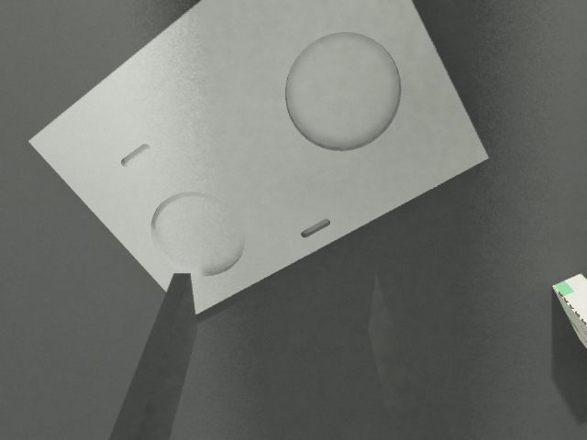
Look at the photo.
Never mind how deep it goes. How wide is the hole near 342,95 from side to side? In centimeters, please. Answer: 5
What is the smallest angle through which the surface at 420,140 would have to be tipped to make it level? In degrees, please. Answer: 0
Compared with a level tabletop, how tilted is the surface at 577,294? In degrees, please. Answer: 90
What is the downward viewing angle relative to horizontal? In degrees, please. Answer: 64
